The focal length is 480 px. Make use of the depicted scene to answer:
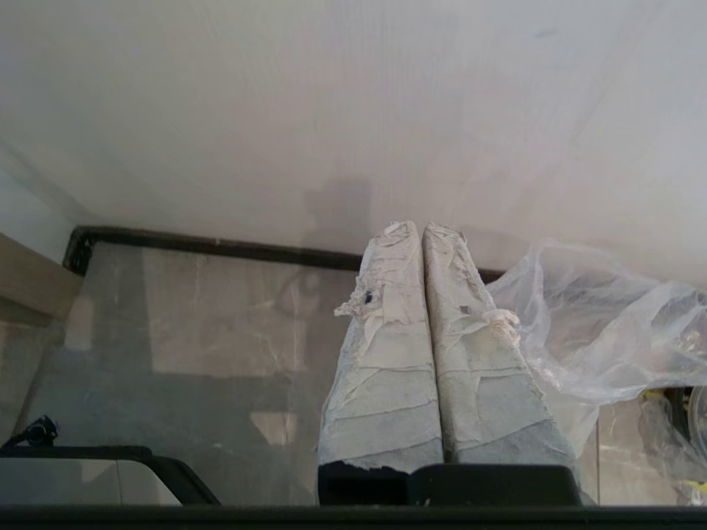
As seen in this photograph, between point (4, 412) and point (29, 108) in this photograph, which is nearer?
point (29, 108)

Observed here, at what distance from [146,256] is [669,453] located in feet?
2.739

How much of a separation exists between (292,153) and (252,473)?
1.449 feet

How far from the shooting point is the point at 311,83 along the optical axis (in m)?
0.390

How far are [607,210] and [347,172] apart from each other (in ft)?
0.931

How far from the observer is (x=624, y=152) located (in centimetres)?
40.8

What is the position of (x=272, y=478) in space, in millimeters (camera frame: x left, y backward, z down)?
(110, -656, 292)

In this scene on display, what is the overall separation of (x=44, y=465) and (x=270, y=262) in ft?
1.346

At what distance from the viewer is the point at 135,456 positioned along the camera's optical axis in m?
0.450

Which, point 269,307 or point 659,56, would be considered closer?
point 659,56

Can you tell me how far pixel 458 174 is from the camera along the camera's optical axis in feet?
1.579

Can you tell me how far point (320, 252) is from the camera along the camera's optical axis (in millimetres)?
752

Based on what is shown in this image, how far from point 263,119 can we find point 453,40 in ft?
0.640

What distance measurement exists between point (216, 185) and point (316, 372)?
30.1 centimetres

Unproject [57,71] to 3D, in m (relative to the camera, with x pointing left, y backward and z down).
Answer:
(0.258, -0.427, -0.169)

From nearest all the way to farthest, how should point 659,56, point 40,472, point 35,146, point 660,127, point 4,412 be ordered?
point 659,56, point 660,127, point 40,472, point 35,146, point 4,412

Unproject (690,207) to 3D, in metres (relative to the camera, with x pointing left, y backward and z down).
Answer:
(-0.350, -0.473, -0.059)

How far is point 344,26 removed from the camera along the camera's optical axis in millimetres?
330

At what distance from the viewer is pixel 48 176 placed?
2.068 ft

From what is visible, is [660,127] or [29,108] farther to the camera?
[29,108]

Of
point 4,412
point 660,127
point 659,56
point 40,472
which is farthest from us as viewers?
point 4,412

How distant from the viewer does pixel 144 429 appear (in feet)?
2.270

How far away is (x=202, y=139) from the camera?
493 millimetres
